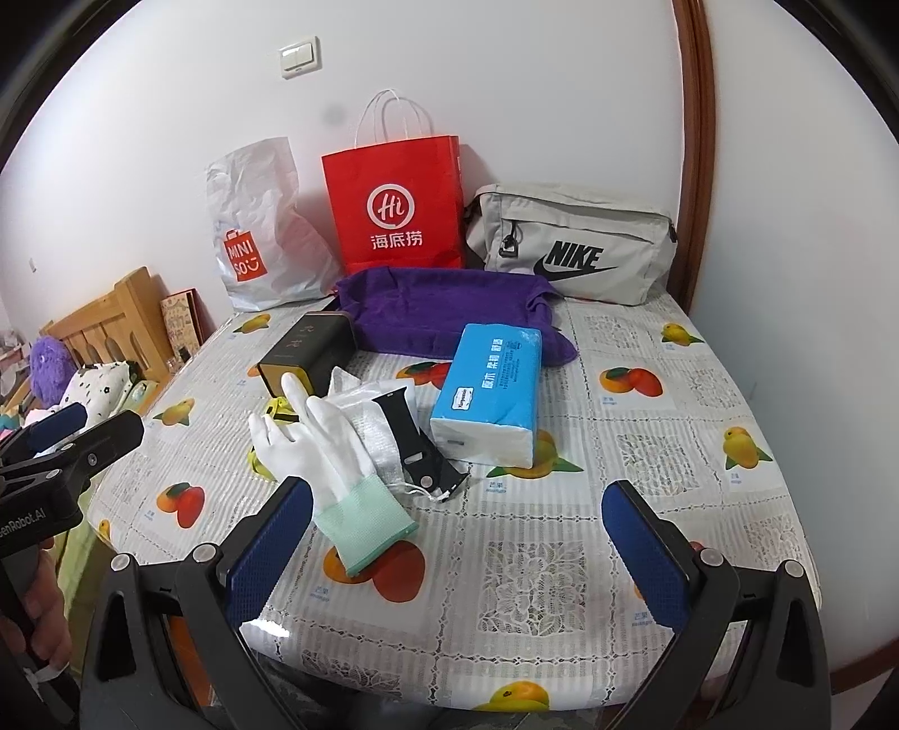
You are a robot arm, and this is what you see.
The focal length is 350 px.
- A card covers exactly one half of the image, left or right. Which half must it be if the grey Nike bag at x=604, y=249 is hidden?
= right
- Would swinging the camera left bring the grey Nike bag at x=604, y=249 closer to the middle of the image?
= no
